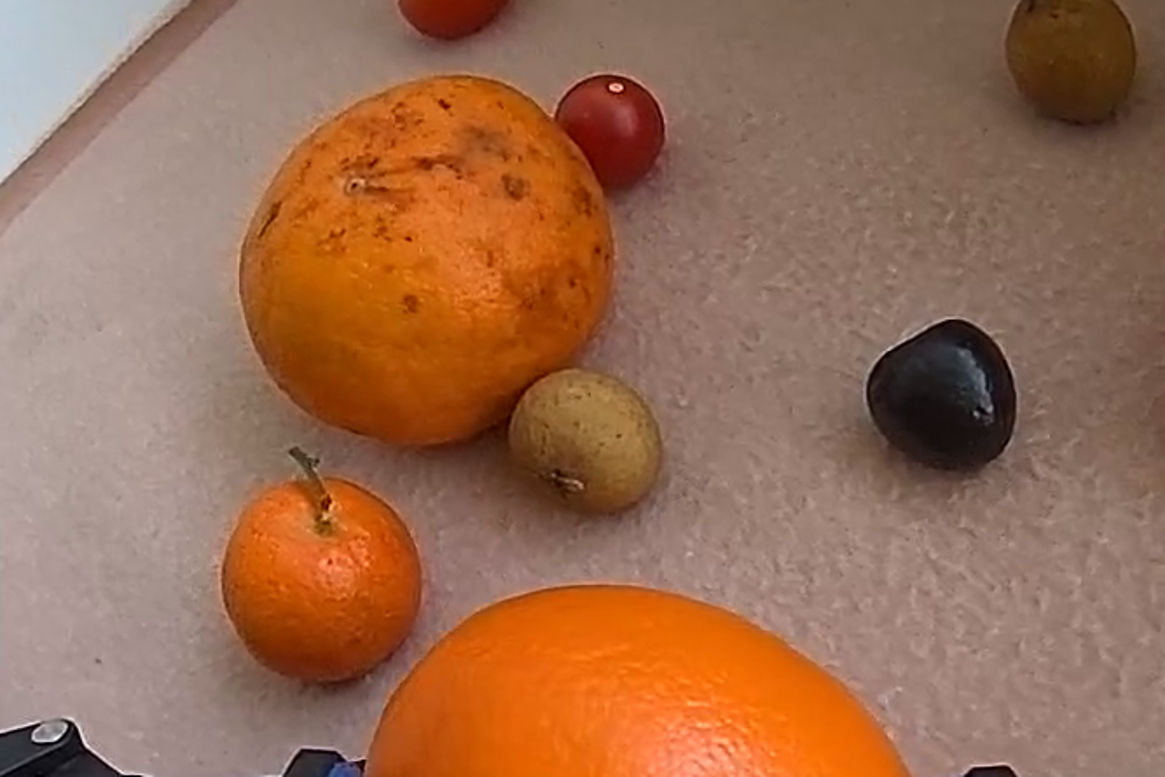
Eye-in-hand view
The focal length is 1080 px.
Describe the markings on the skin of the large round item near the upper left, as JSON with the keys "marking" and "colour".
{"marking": "blotches and specks", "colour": "dark brown"}

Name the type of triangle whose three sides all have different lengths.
A scalene triangle

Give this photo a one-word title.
Fruit

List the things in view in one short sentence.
Orange citrus fruits, small red round fruits, brown longan-like fruits and a shiny black fruit lie on a pinkish fuzzy surface, with parts of a black gripper at the bottom edge.

Does the brown longan near <584, 442> measure less than 5 cm from side to side? True or false?
true

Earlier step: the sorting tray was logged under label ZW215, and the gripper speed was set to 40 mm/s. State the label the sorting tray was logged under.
ZW215

